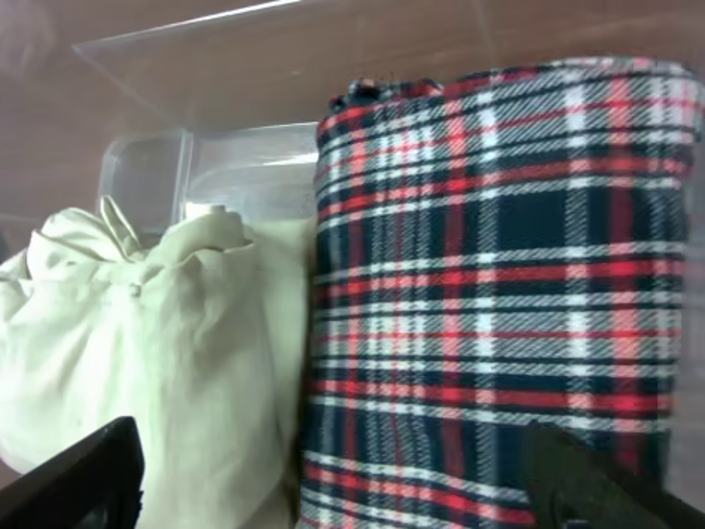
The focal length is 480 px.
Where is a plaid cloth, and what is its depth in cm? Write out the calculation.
Location: (512, 268)
Edges: (314, 286), (681, 307)
Size in the image = sqrt((681 - 314)^2 + (307 - 286)^2) = 368 px
True size ≈ 12.7 cm
Depth = focal length * true size / size in the image = 480 * 12.7 / 368 = 16.6 cm
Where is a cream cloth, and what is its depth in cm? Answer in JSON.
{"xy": [140, 342], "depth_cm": 18.2}
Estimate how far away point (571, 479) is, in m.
0.08
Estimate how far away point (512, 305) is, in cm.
15.5
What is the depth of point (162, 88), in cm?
27.0
